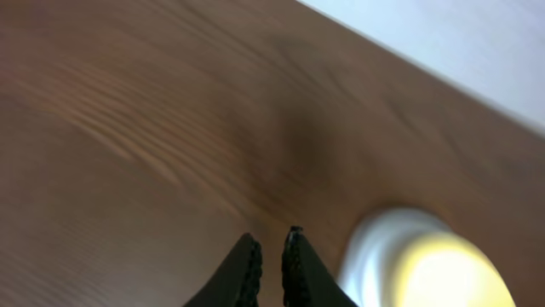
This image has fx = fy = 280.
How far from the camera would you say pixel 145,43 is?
0.360 metres

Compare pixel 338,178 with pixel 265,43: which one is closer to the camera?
pixel 338,178

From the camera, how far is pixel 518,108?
0.445 metres

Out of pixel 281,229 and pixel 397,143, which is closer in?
pixel 281,229

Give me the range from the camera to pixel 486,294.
0.253 metres

